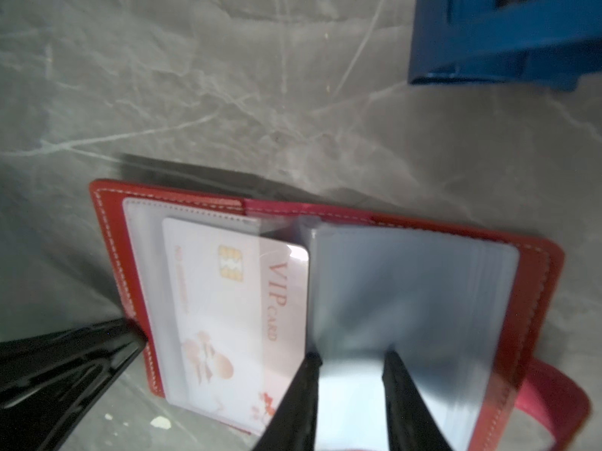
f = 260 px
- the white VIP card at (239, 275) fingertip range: 4.9 centimeters
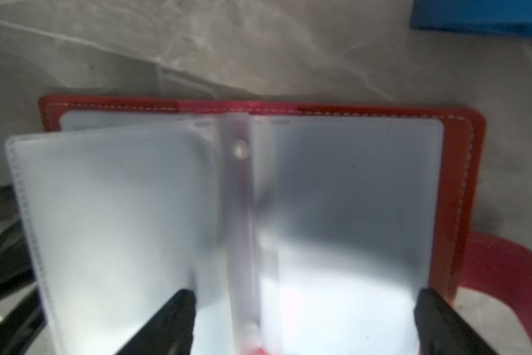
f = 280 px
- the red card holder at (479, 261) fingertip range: 6.3 centimeters
